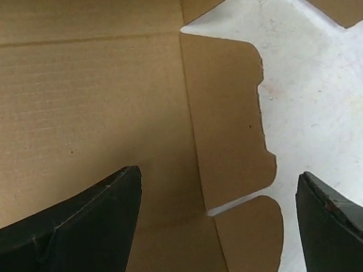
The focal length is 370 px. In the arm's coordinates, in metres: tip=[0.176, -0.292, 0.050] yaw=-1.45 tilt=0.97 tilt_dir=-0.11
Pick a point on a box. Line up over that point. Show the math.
Box: pixel (54, 94)
Going straight down, the gripper lands at: (199, 174)
Gap right in the image ~ -0.066 m
Gap up in the image ~ 0.036 m
Image right, in the arm's axes = (cos(yaw), sin(yaw)) = (cos(-1.45), sin(-1.45)) = (0.121, -0.993)
Image up, in the arm's axes = (-sin(yaw), cos(yaw)) = (0.993, 0.121)
Move = gap right * image right + gap up * image up = -0.066 * (0.121, -0.993) + 0.036 * (0.993, 0.121) = (0.028, 0.070) m
New position = tip + move = (0.176, -0.292) + (0.028, 0.070) = (0.204, -0.222) m
Distance to move = sqrt(0.028**2 + 0.070**2) = 0.075 m
Lined up already (within 0.02 m)? 0.075 >= 0.02, so no
